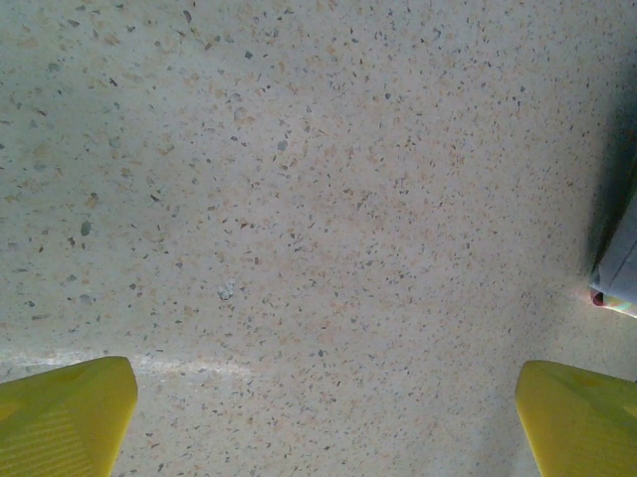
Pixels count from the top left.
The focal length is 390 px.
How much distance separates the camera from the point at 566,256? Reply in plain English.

The range from the camera to the point at 566,256 is 339 millimeters.

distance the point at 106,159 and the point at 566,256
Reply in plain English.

The 3D distance between the point at 106,159 and the point at 566,256 comes to 360 millimeters.

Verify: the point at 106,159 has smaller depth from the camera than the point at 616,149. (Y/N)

Y

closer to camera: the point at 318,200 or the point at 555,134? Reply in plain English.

Checking the point at 318,200 against the point at 555,134, the one with less depth is the point at 318,200.

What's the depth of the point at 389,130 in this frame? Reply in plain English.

The estimated depth of the point at 389,130 from the camera is 201 millimeters.

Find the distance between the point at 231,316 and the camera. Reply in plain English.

The photo places the point at 231,316 at a depth of 184 millimeters.

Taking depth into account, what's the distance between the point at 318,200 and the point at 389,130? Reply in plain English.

From the point at 318,200 to the point at 389,130 it is 54 millimeters.

